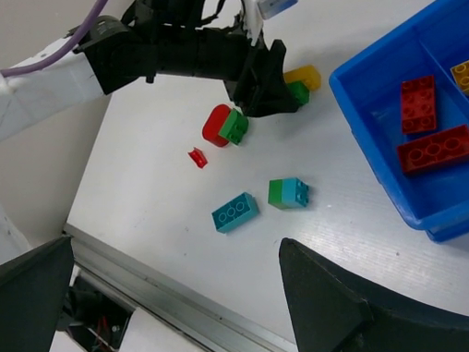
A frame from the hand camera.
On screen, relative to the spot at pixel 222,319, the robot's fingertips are higher.
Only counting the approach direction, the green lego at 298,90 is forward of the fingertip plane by 34.8 cm.
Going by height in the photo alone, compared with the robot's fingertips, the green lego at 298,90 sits higher.
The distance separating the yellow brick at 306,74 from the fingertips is 42.3 cm.
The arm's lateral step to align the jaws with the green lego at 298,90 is 15.2 cm to the right.
